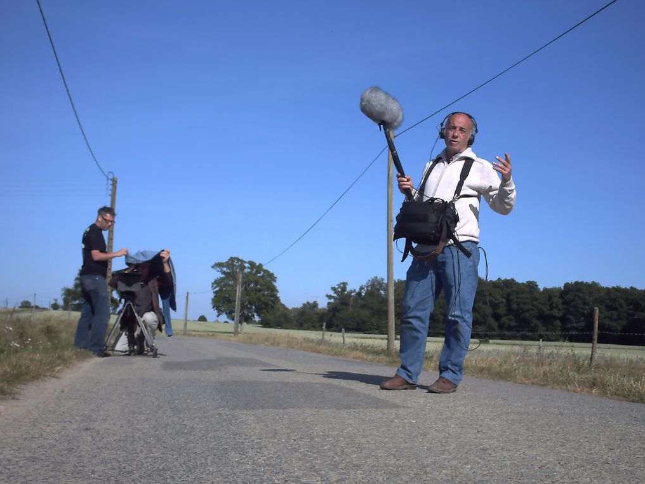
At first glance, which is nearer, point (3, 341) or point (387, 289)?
point (3, 341)

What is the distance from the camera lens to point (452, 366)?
5.42 metres

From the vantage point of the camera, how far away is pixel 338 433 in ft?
11.5

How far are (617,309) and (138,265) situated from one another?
56.4 metres

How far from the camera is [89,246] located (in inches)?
370

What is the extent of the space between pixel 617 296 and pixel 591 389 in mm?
57773

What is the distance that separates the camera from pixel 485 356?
12028mm

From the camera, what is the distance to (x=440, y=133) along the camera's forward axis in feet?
19.4

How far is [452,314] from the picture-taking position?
5.44 meters

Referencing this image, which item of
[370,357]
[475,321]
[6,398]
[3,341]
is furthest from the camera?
[475,321]

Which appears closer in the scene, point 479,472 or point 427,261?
point 479,472

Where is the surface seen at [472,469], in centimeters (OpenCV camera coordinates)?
(62, 93, 279)

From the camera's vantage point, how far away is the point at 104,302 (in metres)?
9.38

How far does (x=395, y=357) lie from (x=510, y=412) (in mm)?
8175

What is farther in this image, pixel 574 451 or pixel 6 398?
pixel 6 398

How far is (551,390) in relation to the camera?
619 cm

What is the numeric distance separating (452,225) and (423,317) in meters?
0.79

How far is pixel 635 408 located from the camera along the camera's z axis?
15.9 feet

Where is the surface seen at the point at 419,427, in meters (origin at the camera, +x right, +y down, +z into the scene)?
(0.53, 1.01, 3.68)

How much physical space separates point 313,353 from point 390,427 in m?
12.8

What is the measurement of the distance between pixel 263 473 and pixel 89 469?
0.75 metres

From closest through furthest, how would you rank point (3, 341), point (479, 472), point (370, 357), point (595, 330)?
point (479, 472), point (3, 341), point (370, 357), point (595, 330)

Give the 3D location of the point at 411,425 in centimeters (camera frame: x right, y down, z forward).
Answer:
(49, 101, 374)
